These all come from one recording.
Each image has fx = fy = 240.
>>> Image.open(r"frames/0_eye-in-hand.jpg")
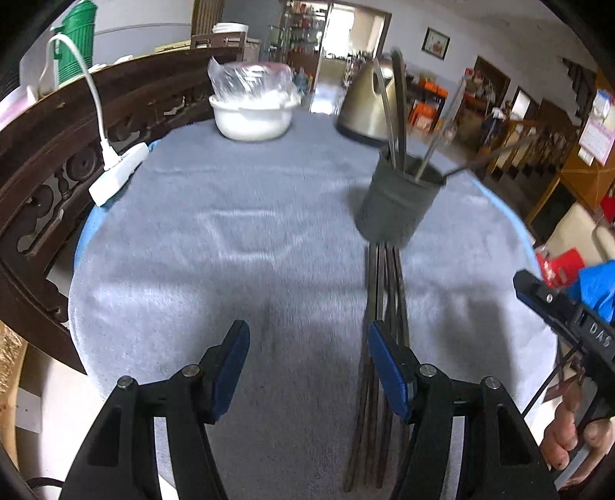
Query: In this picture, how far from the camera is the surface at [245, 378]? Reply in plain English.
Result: I'd estimate 6.6 inches.
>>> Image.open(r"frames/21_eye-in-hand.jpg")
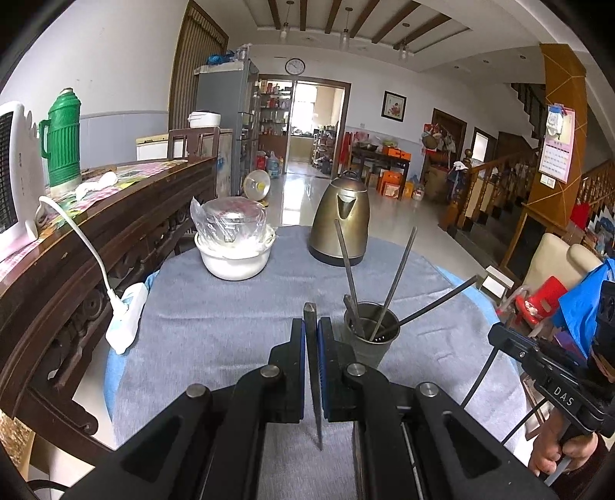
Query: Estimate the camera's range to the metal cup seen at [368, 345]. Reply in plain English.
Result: It's about 11.2 inches away.
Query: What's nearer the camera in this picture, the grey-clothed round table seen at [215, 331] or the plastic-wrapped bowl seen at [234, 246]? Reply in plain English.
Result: The grey-clothed round table is in front.
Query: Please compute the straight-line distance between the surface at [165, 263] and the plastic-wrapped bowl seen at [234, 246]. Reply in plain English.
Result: That's roughly 8.8 inches.
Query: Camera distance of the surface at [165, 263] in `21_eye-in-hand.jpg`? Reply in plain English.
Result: The camera is 20.4 inches from the surface at [165, 263] in `21_eye-in-hand.jpg`.
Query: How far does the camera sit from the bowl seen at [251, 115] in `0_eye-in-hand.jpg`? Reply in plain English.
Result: It's about 13.7 inches away.
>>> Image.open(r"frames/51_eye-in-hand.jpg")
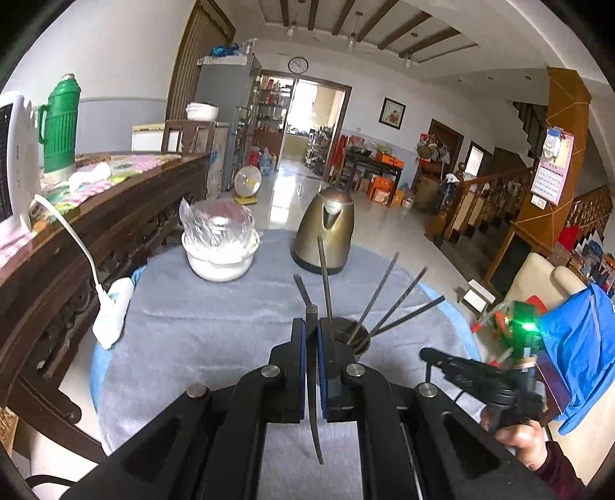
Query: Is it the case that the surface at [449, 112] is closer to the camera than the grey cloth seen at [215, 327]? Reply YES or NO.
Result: NO
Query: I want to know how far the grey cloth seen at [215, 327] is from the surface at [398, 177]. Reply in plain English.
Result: Approximately 163.4 inches.
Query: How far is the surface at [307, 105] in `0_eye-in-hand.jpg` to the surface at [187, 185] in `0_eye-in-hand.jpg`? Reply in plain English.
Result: About 124.6 inches apart.
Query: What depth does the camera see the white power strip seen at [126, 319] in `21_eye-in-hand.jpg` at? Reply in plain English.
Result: Maybe 12.0 inches.
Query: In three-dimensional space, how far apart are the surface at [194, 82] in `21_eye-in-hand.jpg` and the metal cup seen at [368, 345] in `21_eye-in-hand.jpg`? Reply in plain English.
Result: Somewhere around 127.2 inches.
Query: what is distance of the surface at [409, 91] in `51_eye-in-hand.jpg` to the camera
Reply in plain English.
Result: The depth is 135.5 inches.
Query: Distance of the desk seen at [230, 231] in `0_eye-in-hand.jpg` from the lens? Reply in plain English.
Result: 10.1 inches from the camera.
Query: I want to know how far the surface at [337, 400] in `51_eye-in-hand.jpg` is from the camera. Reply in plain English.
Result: Approximately 2.6 inches.
